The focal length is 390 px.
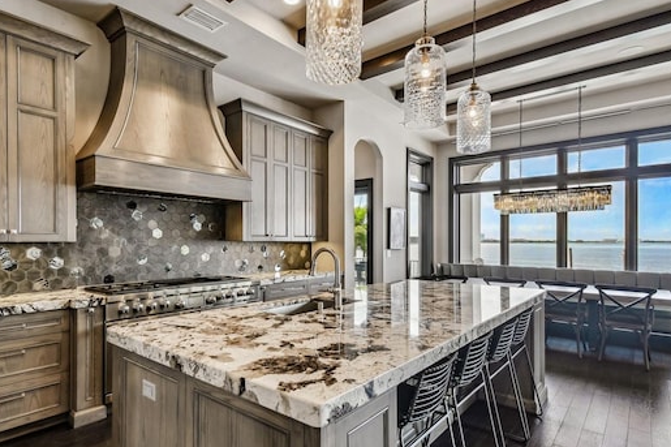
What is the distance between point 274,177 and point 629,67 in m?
4.25

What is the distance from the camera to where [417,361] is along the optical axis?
1.35 metres

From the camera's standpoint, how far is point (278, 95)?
16.3 feet

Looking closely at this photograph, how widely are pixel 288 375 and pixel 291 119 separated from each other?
393 cm

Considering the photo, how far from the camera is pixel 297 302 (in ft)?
8.11

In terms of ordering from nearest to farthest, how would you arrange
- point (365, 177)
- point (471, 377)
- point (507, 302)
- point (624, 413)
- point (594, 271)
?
point (471, 377) → point (507, 302) → point (624, 413) → point (594, 271) → point (365, 177)

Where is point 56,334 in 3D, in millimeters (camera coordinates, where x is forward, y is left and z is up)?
(2583, 1908, -758)

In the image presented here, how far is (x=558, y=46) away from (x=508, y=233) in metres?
3.52

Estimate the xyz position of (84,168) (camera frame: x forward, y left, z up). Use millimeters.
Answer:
(2901, 1902, 411)

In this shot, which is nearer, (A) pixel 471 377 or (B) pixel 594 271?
(A) pixel 471 377

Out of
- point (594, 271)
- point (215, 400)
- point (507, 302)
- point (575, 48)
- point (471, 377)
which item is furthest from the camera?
point (594, 271)

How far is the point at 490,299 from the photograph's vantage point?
2.69 metres

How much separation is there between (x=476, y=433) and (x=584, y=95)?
5161 millimetres

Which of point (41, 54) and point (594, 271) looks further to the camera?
point (594, 271)

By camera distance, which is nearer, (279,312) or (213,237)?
(279,312)

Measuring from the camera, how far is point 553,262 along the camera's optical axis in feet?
21.1

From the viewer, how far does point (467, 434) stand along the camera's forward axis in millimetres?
2651

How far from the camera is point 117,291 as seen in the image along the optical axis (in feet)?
9.61

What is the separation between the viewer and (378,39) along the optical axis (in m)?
4.08

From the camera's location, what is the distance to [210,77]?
3.79 meters

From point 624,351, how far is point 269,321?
15.8 feet

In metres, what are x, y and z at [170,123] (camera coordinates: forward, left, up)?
(3.42, 1.46, 0.88)

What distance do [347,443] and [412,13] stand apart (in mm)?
3627
